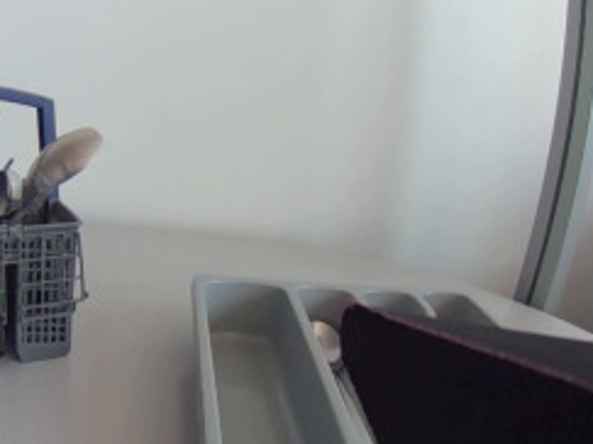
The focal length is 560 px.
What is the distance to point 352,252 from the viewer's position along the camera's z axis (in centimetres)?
90.0

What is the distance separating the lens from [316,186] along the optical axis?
851 mm

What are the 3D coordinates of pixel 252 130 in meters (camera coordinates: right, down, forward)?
(-0.063, -0.133, 0.801)

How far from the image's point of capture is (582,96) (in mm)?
649

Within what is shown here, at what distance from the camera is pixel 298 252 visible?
0.803 m

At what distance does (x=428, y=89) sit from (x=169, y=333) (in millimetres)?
571

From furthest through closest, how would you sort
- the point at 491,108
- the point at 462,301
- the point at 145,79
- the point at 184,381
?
the point at 491,108, the point at 145,79, the point at 462,301, the point at 184,381

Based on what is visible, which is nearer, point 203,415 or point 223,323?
point 203,415

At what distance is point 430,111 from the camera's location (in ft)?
2.833

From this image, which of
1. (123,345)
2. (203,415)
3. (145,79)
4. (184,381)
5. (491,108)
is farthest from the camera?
(491,108)

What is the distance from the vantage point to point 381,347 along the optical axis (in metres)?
0.093

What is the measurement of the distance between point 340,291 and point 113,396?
229 millimetres

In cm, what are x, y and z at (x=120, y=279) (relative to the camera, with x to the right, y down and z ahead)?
(-19.3, 6.6, 59.4)

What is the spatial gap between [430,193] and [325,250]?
0.695 feet

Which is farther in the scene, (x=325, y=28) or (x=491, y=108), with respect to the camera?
(x=491, y=108)

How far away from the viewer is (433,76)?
848 millimetres

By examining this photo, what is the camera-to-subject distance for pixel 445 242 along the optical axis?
3.089ft

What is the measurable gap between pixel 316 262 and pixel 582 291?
642 mm

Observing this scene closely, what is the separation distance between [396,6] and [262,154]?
0.311m

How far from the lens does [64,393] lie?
375 millimetres

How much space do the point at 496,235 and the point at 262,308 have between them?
613mm

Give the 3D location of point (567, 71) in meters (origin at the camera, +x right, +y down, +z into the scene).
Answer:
(0.374, -0.188, 0.667)
